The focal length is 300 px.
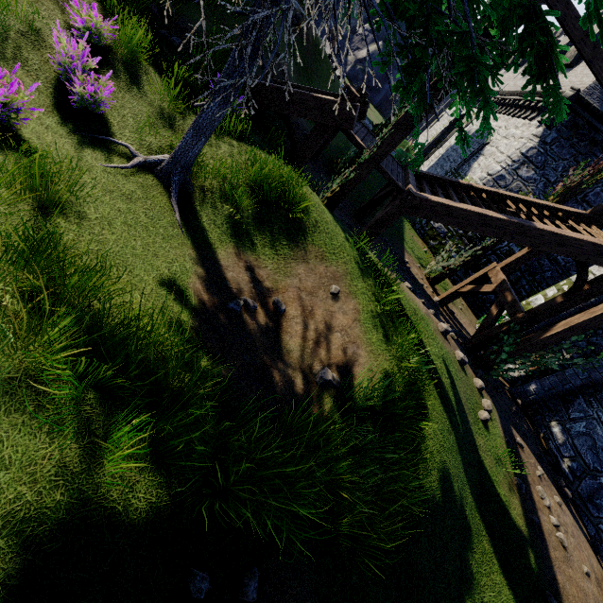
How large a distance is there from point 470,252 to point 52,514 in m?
13.7

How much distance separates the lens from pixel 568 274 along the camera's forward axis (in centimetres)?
1465

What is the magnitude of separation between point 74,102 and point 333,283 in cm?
476

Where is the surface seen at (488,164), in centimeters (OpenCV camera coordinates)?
(998, -731, 1617)

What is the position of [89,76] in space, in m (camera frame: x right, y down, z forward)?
(-3.11, -3.31, 4.44)

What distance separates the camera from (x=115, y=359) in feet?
8.00

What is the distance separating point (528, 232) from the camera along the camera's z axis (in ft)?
23.9

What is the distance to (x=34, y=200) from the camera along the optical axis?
289 centimetres

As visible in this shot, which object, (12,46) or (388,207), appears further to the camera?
(388,207)

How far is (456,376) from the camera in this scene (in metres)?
6.37

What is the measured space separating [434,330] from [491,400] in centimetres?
284

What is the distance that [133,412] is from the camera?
2.35 m

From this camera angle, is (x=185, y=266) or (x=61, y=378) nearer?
(x=61, y=378)

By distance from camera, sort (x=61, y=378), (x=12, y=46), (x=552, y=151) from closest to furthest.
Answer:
(x=61, y=378) < (x=12, y=46) < (x=552, y=151)

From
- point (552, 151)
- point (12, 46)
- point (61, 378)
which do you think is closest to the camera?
point (61, 378)

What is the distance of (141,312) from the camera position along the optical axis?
2977mm

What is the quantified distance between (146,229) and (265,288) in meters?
1.85

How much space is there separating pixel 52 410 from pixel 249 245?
11.4ft

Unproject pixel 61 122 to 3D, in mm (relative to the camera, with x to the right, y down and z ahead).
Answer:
(-3252, -2434, 4104)

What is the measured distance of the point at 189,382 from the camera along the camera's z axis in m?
2.80

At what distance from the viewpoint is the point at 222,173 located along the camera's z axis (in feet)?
17.6

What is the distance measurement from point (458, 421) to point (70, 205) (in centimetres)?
685

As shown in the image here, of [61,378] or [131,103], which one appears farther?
[131,103]
